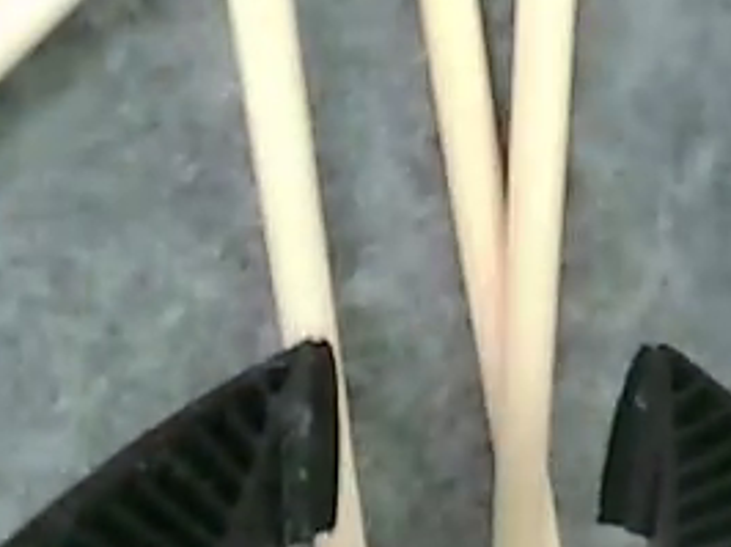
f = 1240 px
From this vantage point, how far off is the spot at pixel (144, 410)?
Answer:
The camera is separated from the spot at pixel (144, 410) by 14.4 centimetres.
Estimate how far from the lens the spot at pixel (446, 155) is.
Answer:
The distance from the camera to the spot at pixel (446, 155) is 13.6 centimetres.
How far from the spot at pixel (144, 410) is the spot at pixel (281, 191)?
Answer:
Between the spot at pixel (281, 191) and the spot at pixel (144, 410), the distance is 3.2 centimetres.
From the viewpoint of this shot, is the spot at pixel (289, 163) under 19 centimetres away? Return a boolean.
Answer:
True
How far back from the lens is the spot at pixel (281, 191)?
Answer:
In camera coordinates, the spot at pixel (281, 191) has a depth of 13.0 centimetres.
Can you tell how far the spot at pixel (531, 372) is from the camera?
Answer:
The camera is separated from the spot at pixel (531, 372) by 14.5 centimetres.
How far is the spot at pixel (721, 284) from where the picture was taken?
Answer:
The picture puts the spot at pixel (721, 284) at a depth of 15.0 centimetres.
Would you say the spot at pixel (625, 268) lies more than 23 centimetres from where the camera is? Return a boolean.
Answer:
False
